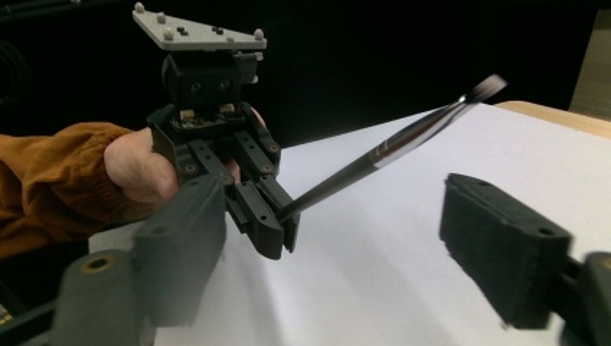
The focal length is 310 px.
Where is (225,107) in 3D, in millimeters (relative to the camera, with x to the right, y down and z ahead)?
(-56, -46, 221)

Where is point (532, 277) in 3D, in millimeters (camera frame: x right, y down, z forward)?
(46, 21, 62)

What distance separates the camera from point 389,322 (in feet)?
0.697

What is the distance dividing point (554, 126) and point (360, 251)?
33.3 centimetres

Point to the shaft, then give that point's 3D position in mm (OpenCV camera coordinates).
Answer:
[375, 154], at (20, -5, 89)

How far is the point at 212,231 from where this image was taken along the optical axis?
0.089 meters

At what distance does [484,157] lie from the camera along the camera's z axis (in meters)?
0.374

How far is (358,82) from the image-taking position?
0.991m

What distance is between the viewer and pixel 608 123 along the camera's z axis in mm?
436

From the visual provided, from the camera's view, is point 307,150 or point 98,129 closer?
point 98,129

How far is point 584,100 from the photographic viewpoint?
134.9 centimetres

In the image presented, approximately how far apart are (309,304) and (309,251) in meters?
0.059

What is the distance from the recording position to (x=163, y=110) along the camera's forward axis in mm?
215

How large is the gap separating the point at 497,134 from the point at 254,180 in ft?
1.207

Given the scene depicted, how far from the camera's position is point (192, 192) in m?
0.089

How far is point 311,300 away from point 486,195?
7.54 inches

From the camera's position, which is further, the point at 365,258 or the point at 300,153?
the point at 300,153

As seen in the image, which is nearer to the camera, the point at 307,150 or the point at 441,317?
the point at 441,317
